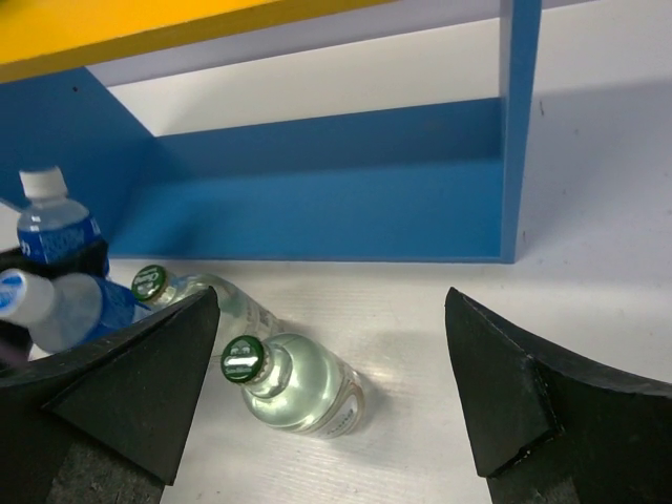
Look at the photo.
Does the hand's line of travel pass the green cap at pixel (x=244, y=356) at a distance of 4 cm or less? Reply YES or NO.
=> NO.
would 7.2 cm of forward travel leave the gripper short of the Pocari Sweat bottle at pixel (x=57, y=226)
Reply YES or NO.
=> YES.
From the wrist camera view, how far is the yellow board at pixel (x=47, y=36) from the fingertips (cm)?
=> 24.8
Side offset from my fingertips to the Pocari Sweat bottle at pixel (x=57, y=226) (cm)?
=> 24.9 left
Advance the TCP 4.2 cm along its approach direction: would it remain short of the green cap at pixel (x=244, y=356)? Reply YES or NO.
=> NO.
